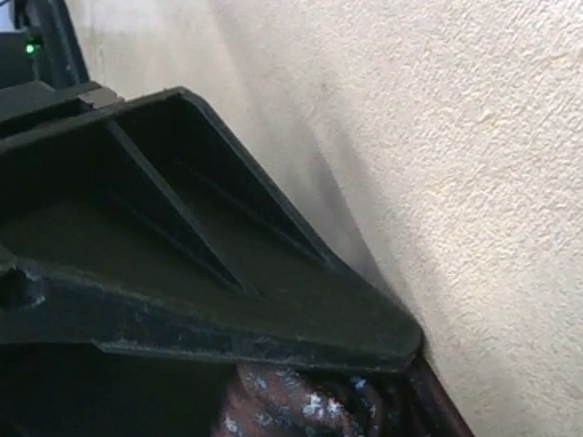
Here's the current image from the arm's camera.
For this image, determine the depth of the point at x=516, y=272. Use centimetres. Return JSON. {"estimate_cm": 12.1}
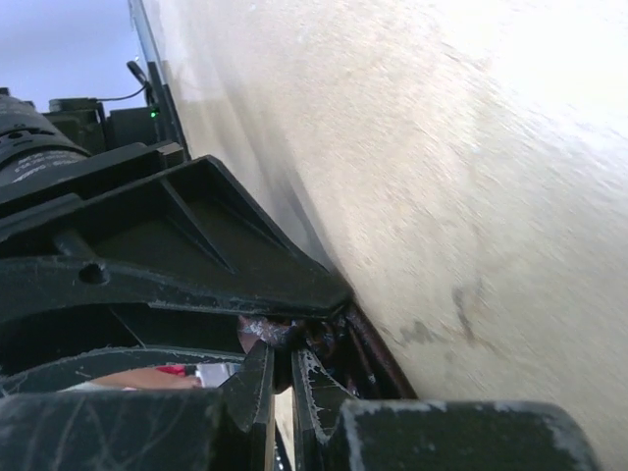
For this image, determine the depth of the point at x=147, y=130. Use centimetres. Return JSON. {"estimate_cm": 51.4}
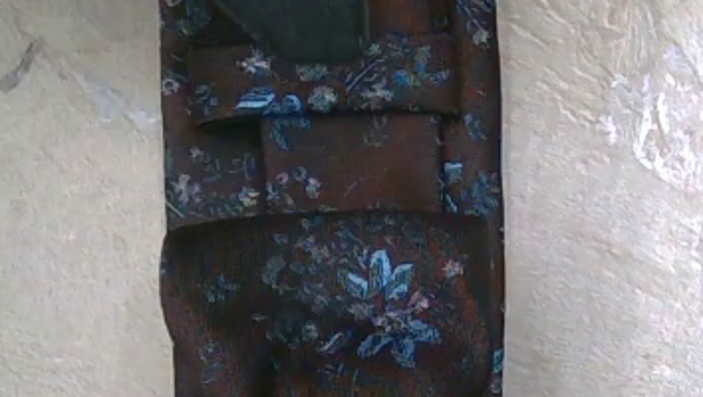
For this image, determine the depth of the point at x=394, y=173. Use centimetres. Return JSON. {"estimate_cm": 15.6}
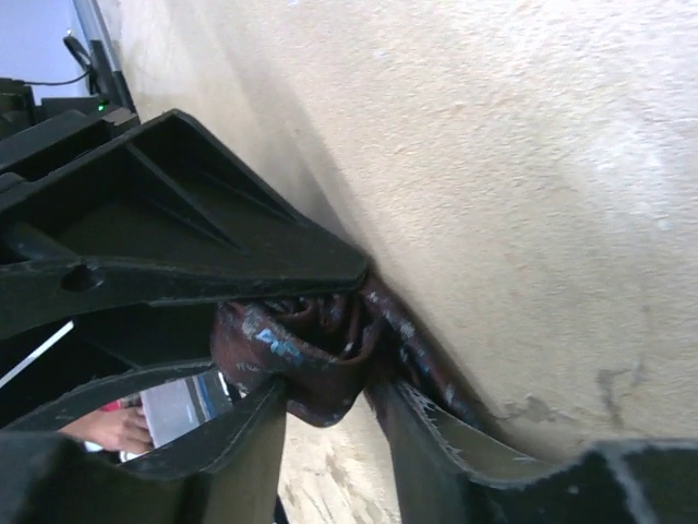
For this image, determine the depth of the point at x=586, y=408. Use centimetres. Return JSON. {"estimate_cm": 10.0}
